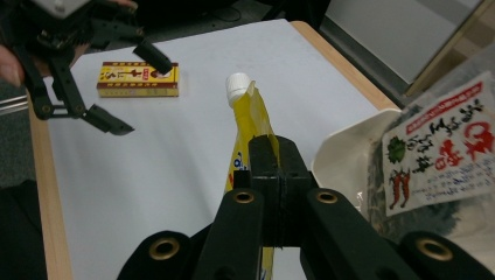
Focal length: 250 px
Could a hand that only just wraps around the white cap located at (236, 88) manage to wrap around the small yellow box located at (138, 79)?
A: yes
B: no
Answer:
B
Suppose a sheet of paper hides the photo's right half. Would most of the small yellow box located at (138, 79) be hidden?
A: yes
B: no
Answer:
B
If a camera's view just spans the small yellow box located at (138, 79), would the white cap located at (236, 88) at that same distance fit inside it too?
A: no
B: yes
Answer:
B
